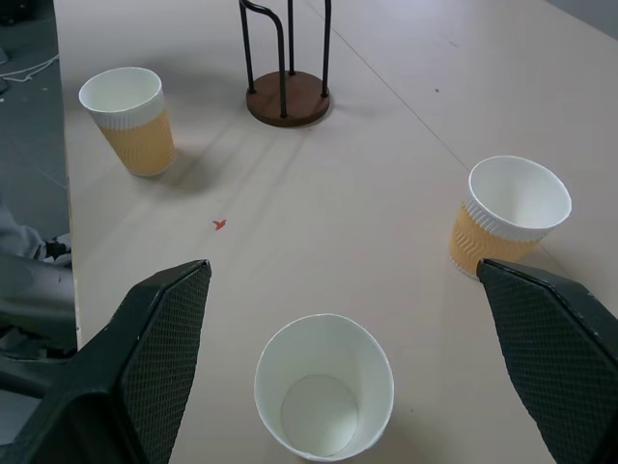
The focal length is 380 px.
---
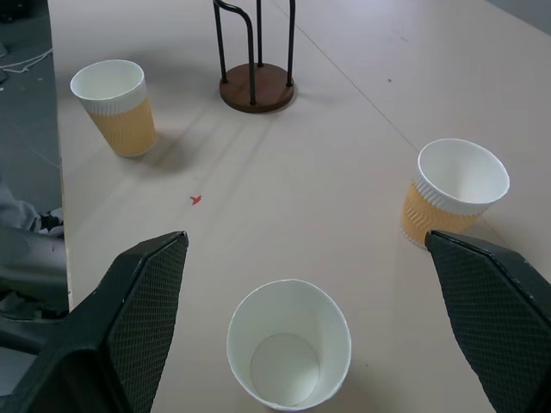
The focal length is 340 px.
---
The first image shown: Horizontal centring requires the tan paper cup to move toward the right.
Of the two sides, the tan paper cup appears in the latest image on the left.
